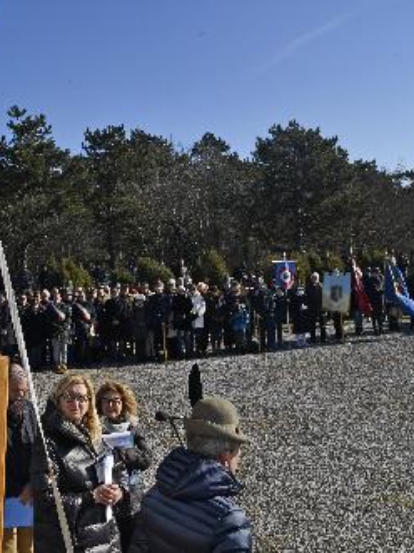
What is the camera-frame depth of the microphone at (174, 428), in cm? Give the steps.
Edges: (154, 413), (185, 445)
Actual size across the line of sight ≈ 21.3 cm
Size in the image = √((185 - 154)² + (445 - 413)²) = 45 px
Focal length ≈ 740 px
Depth = focal length × actual size / size in the image = 740 × 21.3 / 45 = 350.3 cm
